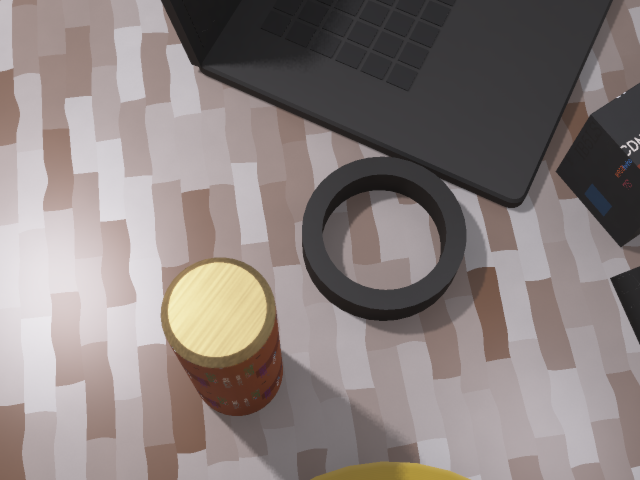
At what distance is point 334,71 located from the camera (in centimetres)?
58.4

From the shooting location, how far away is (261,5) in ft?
1.976

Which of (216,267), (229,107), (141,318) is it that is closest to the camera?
(216,267)

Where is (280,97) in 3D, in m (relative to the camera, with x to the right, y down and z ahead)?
(-0.026, -0.095, 0.576)

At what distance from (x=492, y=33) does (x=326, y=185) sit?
6.60 inches

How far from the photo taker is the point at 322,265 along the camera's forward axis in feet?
1.708

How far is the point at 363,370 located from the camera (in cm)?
52.2

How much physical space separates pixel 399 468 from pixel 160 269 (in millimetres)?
191

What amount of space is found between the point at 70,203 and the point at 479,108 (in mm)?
275

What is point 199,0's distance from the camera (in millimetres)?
555

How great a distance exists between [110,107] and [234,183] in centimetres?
10.2

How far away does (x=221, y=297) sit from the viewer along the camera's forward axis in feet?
1.305

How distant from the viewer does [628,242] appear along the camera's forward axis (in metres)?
0.555

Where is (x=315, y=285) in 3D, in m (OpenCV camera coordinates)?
(-0.003, 0.028, 0.540)

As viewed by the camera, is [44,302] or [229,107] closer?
[44,302]

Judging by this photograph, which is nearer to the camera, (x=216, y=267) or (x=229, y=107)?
(x=216, y=267)

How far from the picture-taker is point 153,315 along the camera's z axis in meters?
0.533

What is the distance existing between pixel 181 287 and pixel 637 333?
0.249 m

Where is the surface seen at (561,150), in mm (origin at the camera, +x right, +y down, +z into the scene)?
(161, -60, 578)

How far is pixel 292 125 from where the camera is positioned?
0.582 meters

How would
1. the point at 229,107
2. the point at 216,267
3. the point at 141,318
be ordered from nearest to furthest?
the point at 216,267
the point at 141,318
the point at 229,107

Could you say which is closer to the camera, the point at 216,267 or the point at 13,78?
the point at 216,267

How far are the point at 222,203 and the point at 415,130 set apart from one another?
0.135 meters
